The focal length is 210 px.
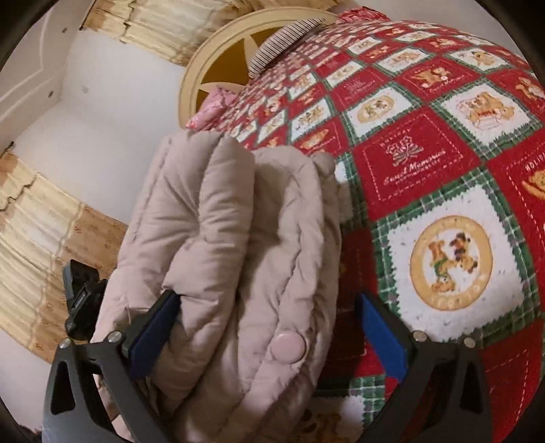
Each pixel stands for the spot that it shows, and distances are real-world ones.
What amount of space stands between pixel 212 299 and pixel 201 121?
1.32 m

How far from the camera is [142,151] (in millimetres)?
1652

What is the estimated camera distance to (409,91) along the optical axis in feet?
0.40

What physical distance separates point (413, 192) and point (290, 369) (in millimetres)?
104

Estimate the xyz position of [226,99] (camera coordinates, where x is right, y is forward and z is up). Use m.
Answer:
(-0.245, 1.071, 0.811)

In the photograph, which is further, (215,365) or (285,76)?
(285,76)

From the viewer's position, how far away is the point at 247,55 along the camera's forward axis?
1001 millimetres

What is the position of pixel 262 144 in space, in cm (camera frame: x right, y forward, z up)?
(-0.8, 31.1, 13.9)

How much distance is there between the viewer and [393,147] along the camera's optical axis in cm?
11.5

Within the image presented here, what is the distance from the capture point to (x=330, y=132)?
186 mm

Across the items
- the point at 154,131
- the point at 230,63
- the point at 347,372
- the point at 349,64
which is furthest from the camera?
the point at 154,131

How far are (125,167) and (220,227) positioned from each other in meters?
2.12

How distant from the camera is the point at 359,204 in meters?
0.12

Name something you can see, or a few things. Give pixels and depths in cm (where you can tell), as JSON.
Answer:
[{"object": "coat", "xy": [231, 258], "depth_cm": 9.6}, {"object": "pink snap", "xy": [287, 345]}]

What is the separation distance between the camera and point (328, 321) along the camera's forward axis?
7.7cm

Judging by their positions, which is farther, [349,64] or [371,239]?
[349,64]

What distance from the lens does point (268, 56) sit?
82.3 centimetres
